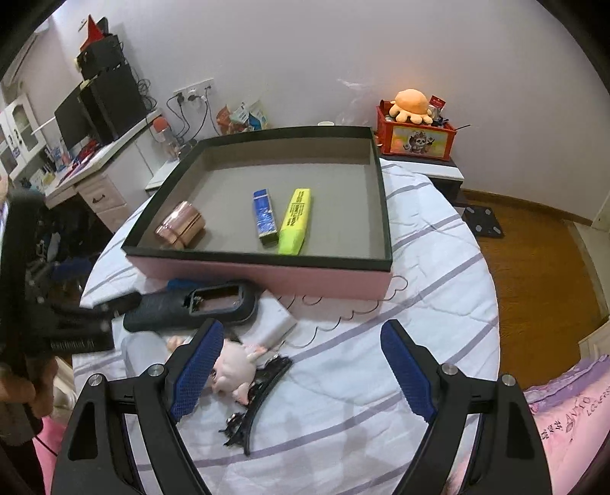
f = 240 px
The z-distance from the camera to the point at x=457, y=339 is 6.6 inches.
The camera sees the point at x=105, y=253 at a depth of 11.9 inches.
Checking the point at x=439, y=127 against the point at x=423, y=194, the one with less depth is the point at x=423, y=194.
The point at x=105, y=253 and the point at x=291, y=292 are 13.4 inches apart.
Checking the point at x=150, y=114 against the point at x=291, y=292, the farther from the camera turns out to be the point at x=150, y=114.
